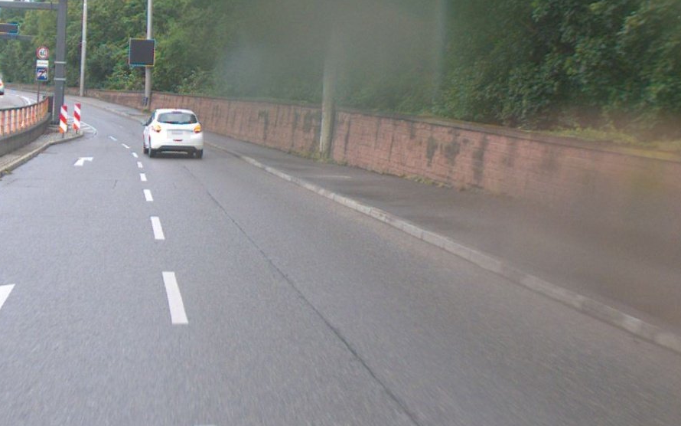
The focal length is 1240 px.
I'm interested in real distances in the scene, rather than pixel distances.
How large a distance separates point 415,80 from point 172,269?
23203 mm

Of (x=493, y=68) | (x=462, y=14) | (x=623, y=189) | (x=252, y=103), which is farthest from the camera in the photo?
(x=252, y=103)

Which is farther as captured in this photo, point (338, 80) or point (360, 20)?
point (360, 20)

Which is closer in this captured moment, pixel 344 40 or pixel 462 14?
pixel 462 14

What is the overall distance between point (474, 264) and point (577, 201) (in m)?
5.91

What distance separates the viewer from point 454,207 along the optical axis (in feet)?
61.7

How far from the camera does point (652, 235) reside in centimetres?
1568

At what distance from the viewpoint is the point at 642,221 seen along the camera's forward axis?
16168 mm

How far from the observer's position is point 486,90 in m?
25.7

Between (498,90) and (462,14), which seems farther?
(462,14)

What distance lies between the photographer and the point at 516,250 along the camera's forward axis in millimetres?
13201

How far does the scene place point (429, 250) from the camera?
14.3m

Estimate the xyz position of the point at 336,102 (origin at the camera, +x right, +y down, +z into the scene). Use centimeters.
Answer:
(-13, -333, 3919)

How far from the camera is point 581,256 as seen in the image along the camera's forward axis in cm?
1272

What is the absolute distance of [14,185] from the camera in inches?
921

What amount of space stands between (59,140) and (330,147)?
15500 millimetres

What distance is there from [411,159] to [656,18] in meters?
9.87

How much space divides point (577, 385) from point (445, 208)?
11.7 m

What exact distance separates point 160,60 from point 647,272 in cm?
6812

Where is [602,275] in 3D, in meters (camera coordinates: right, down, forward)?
(2.33, 0.52, 11.44)

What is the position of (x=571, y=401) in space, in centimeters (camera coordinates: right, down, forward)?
(123, 96, 690)

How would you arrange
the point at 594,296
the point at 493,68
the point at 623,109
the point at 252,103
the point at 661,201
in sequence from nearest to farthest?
the point at 594,296 < the point at 661,201 < the point at 623,109 < the point at 493,68 < the point at 252,103

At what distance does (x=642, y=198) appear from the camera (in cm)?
1621
